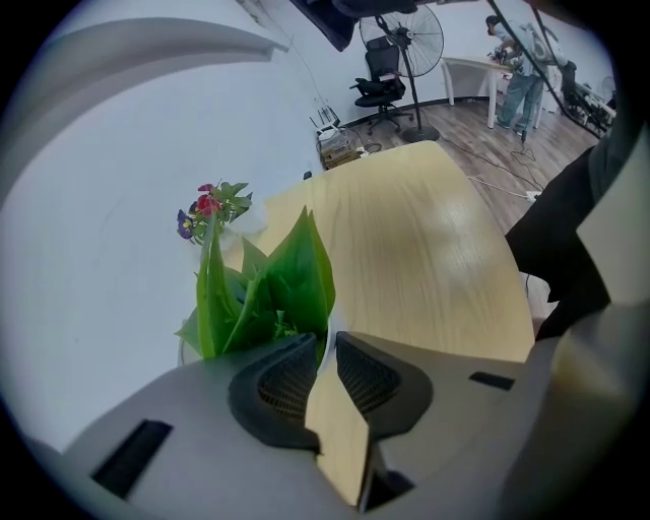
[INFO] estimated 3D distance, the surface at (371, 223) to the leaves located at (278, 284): 180 mm
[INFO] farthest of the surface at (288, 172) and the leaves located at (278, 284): the surface at (288, 172)
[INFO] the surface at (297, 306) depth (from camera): 105 mm
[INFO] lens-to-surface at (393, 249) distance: 201 mm
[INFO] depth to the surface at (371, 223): 232 mm
